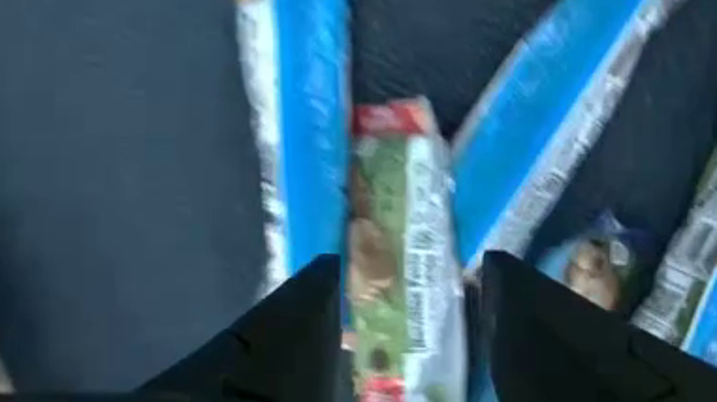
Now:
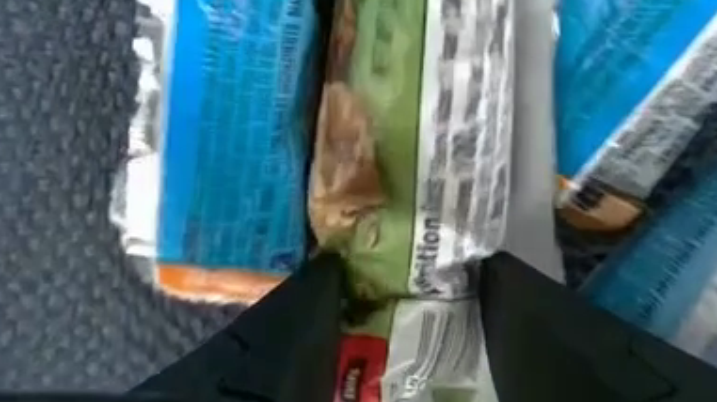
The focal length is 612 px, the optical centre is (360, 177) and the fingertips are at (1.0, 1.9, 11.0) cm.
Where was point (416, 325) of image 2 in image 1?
[416, 367]
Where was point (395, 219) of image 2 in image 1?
[396, 290]
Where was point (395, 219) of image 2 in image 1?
[396, 290]
